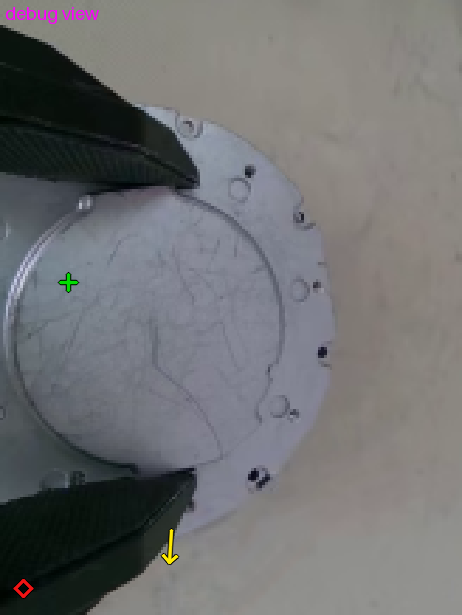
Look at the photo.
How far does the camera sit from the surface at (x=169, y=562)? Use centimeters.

About 15.9 cm

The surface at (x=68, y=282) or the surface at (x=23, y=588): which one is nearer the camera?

The surface at (x=23, y=588)

